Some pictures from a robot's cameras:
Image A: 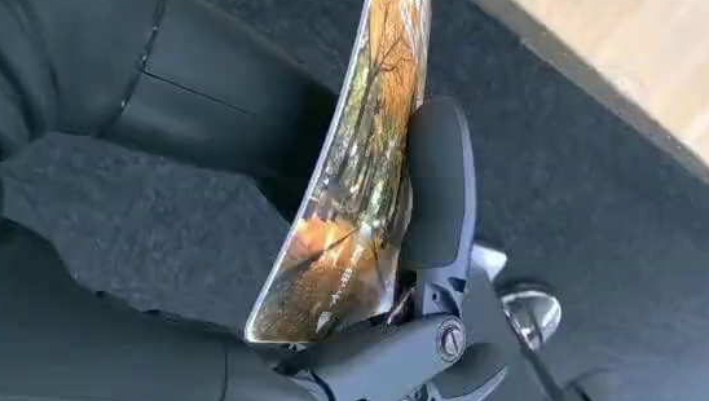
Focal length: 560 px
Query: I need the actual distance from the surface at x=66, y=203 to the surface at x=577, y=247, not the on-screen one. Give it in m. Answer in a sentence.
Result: Between the surface at x=66, y=203 and the surface at x=577, y=247, the distance is 1.19 m.
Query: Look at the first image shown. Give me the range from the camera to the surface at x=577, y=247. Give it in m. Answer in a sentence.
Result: From where the picture was taken, the surface at x=577, y=247 is about 1.45 m away.
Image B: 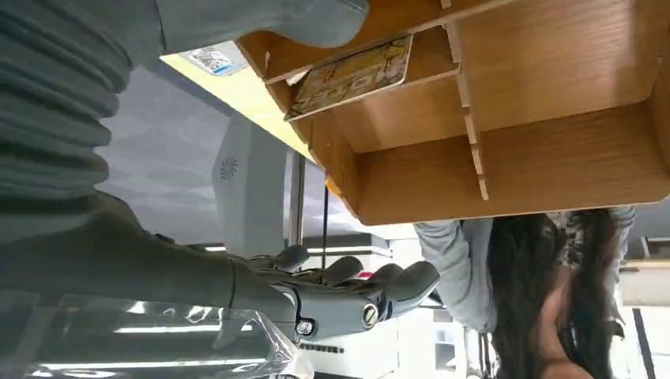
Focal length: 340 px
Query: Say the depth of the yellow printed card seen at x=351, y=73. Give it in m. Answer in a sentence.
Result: From where the picture was taken, the yellow printed card seen at x=351, y=73 is about 0.15 m away.
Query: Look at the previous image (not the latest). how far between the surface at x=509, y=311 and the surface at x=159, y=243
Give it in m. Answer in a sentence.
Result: In the real scene, the surface at x=509, y=311 and the surface at x=159, y=243 are separated by 0.93 m, point to point.
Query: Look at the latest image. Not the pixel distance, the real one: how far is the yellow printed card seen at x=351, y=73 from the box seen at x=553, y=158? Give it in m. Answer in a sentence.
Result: The actual distance between the yellow printed card seen at x=351, y=73 and the box seen at x=553, y=158 is close to 0.15 m.
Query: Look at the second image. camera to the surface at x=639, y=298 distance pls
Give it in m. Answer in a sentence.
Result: The range from the camera to the surface at x=639, y=298 is 1.97 m.
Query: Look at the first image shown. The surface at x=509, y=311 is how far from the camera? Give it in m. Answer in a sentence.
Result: The distance between the camera and the surface at x=509, y=311 comes out to 1.51 m.
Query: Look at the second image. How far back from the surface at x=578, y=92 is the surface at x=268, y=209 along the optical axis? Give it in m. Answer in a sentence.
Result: The additional distance from the camera to the surface at x=268, y=209, beyond the surface at x=578, y=92, is 0.99 m.
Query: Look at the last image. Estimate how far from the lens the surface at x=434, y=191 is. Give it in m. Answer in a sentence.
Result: The distance between the lens and the surface at x=434, y=191 is 0.25 m.
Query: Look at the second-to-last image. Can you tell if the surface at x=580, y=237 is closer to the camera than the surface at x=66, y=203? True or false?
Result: false
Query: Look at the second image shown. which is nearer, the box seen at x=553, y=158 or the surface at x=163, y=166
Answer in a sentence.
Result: Of the surface at x=163, y=166 and the box seen at x=553, y=158, the one nearer the lens is the box seen at x=553, y=158.
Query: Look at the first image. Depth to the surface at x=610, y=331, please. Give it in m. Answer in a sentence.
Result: The camera sees the surface at x=610, y=331 at a depth of 1.77 m.
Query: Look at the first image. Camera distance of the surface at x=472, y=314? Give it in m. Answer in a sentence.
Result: The camera sees the surface at x=472, y=314 at a depth of 1.19 m.
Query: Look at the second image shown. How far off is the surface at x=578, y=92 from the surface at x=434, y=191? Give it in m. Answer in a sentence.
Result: Between the surface at x=434, y=191 and the surface at x=578, y=92, the distance is 0.11 m.
